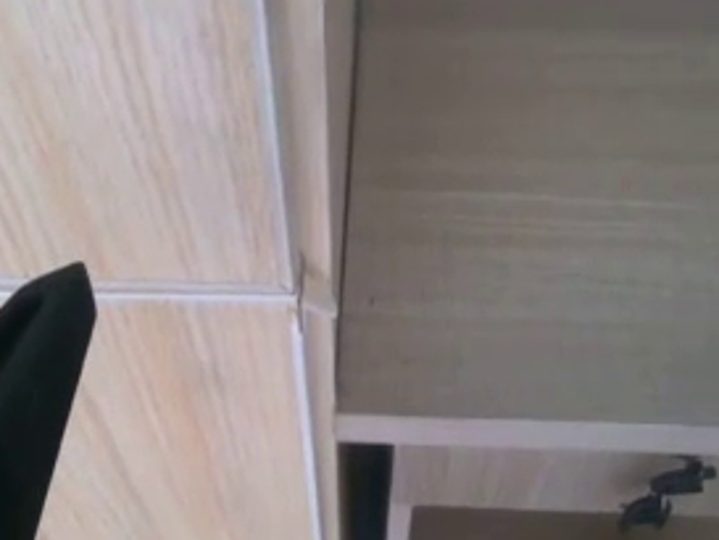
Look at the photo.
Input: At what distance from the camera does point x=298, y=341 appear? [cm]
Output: 30.3 centimeters.
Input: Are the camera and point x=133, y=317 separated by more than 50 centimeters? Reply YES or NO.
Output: NO.
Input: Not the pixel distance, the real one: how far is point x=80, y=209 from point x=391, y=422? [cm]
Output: 18.4 centimeters.
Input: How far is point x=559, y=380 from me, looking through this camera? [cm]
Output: 39.3 centimeters.
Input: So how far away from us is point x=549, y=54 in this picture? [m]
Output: 0.526 meters.
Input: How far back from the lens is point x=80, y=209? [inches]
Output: 9.8 inches.
